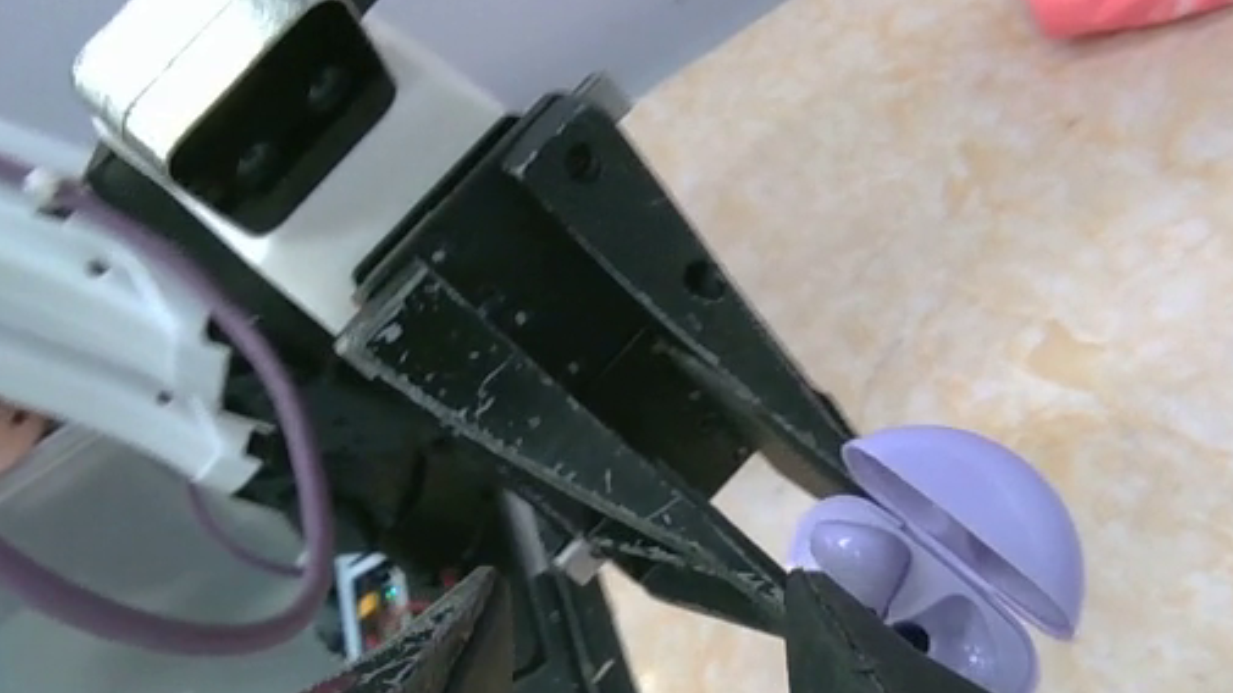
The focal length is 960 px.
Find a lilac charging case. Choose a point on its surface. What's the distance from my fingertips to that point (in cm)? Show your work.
Where the fingertips would meet: at (654, 587), depth ~ 14.9 cm
Lilac charging case: at (958, 547), depth ~ 15.7 cm
Forward = object depth - fingertip depth = 15.7 - 14.9 = 0.8 cm
Right of the fingertips ~ 5.0 cm
Down from the fingertips ~ -0.5 cm
Distance = sqrt(forward**2 + right**2 + down**2) = sqrt(0.8**2 + 5.0**2 + (-0.5)**2) = 5.1 cm
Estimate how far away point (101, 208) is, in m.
0.285
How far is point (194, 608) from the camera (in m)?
0.602
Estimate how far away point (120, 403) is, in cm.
37.0
